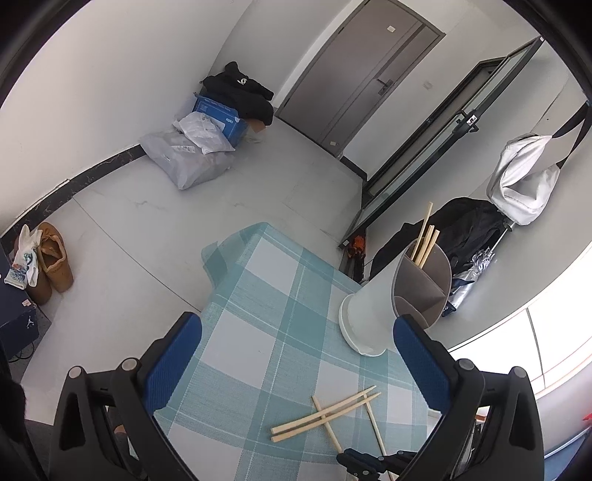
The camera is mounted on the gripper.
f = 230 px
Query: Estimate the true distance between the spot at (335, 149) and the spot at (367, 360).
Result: 237.2cm.
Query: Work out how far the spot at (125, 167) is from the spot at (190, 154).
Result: 31.2cm.
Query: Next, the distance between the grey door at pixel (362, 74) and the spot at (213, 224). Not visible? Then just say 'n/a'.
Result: 209.7cm.
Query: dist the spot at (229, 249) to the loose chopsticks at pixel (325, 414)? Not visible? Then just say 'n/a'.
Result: 33.5cm.
